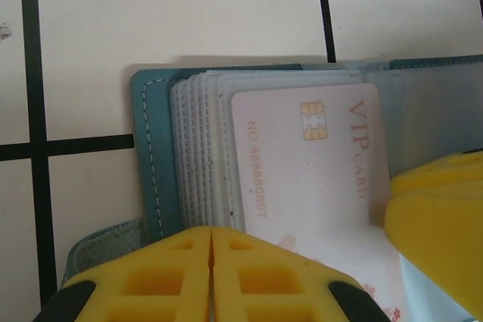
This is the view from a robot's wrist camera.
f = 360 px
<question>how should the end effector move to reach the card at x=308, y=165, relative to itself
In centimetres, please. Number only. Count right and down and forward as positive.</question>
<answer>[2.8, -1.2, 1.9]</answer>
